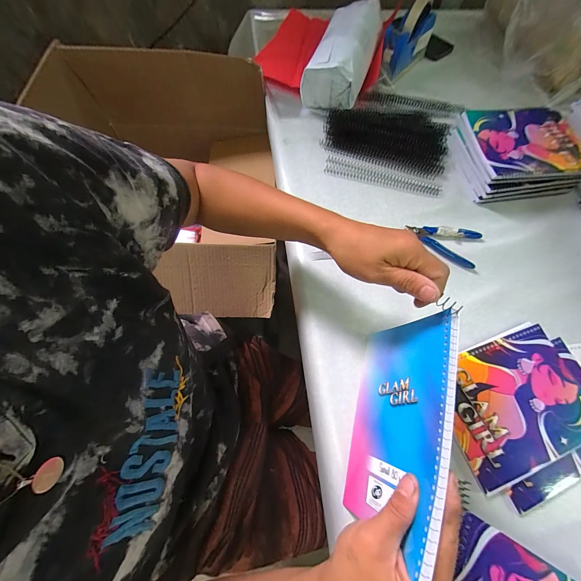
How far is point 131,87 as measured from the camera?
2.295ft

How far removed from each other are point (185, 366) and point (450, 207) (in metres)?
0.493

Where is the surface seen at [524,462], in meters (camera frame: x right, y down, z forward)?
(0.280, 0.205, 0.311)

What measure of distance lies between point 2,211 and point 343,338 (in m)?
0.337

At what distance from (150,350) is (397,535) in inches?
9.77

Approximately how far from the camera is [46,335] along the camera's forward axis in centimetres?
15.8

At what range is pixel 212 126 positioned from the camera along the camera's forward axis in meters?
0.693

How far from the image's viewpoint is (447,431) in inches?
7.71

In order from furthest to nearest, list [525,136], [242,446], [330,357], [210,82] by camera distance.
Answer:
[210,82], [525,136], [242,446], [330,357]

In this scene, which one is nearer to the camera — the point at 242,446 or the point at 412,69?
the point at 242,446

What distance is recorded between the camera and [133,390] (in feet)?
0.698

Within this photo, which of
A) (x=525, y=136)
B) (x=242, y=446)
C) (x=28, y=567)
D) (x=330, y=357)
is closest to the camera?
(x=28, y=567)

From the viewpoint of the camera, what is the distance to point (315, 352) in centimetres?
35.8

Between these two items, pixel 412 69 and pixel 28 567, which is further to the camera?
pixel 412 69

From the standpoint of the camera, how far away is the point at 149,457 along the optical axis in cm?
22.9

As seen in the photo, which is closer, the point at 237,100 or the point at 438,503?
the point at 438,503

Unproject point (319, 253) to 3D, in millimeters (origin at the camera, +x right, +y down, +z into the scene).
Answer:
(42, -53, 373)

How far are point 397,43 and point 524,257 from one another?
49.7cm

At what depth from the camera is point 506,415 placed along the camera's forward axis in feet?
1.079

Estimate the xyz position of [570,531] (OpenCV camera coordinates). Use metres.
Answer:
(0.317, 0.273, 0.295)

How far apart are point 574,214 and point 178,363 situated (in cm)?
70.7

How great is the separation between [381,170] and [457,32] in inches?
21.67

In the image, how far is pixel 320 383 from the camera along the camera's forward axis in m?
0.343
